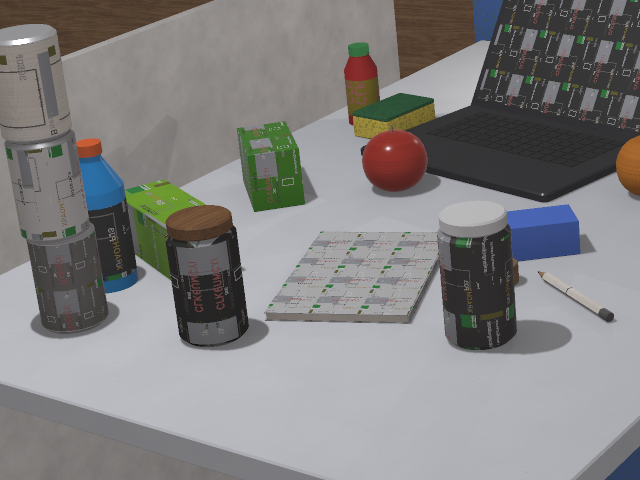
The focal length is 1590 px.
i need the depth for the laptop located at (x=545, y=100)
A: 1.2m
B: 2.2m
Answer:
B
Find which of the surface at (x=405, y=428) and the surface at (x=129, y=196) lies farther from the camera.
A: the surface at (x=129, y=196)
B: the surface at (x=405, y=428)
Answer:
A
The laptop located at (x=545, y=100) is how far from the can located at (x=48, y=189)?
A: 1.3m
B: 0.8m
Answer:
B
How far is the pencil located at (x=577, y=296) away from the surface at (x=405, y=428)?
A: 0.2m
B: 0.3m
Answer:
B
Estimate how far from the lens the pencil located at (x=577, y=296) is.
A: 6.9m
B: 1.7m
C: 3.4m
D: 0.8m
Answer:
B
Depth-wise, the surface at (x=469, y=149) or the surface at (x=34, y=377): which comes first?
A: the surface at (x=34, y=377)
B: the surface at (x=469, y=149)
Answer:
A
